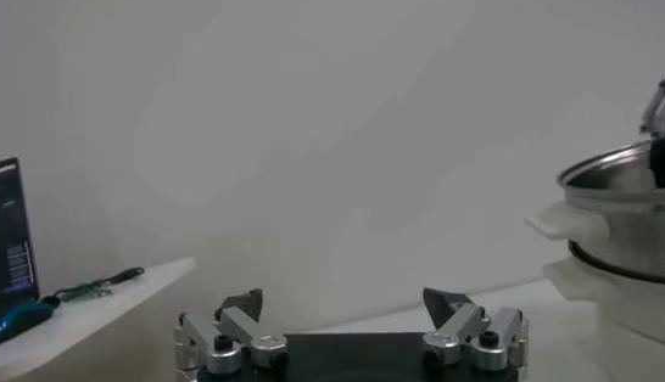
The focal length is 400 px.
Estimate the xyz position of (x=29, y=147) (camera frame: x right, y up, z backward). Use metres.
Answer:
(-0.640, 0.091, -0.823)

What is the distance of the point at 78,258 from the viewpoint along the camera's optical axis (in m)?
0.846

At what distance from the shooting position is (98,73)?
782 millimetres

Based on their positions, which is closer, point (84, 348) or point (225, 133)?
point (225, 133)

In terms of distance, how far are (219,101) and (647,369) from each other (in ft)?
2.354

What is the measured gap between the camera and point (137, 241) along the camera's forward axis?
0.824m

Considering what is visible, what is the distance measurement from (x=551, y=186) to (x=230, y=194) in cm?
58.7

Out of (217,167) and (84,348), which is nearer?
(217,167)

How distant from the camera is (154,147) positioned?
2.590 feet

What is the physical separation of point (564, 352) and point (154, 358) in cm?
79.1

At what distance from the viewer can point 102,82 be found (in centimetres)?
78.3

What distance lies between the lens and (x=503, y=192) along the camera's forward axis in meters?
0.721

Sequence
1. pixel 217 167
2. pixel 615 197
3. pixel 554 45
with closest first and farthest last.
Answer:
1. pixel 615 197
2. pixel 554 45
3. pixel 217 167

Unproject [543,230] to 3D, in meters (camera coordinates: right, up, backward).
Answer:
(0.197, -0.037, -0.378)

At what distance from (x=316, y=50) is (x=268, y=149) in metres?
0.199

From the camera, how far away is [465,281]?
0.755 meters

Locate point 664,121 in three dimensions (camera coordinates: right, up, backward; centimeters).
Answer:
(29.5, 6.2, -36.3)

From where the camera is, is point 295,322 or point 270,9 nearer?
point 270,9

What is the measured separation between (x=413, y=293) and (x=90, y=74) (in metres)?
0.769

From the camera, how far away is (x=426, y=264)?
2.489ft

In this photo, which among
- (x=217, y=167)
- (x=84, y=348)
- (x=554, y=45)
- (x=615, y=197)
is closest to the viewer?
(x=615, y=197)

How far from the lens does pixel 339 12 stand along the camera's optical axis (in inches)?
28.00

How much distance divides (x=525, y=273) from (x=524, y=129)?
260mm
